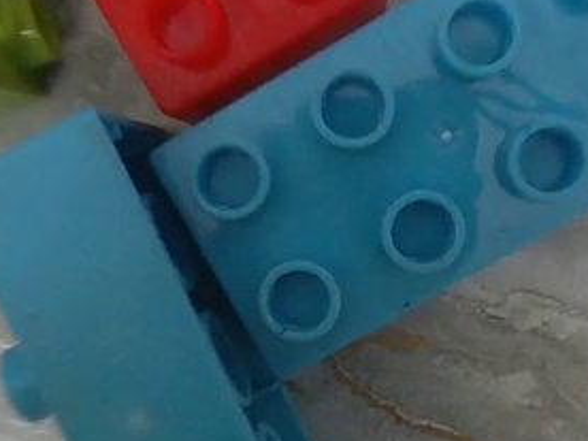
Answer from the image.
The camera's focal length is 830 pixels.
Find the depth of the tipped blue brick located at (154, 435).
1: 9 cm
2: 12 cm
1
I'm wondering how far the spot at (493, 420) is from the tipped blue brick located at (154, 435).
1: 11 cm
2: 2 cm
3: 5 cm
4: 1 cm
3
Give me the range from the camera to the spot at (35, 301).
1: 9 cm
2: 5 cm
1
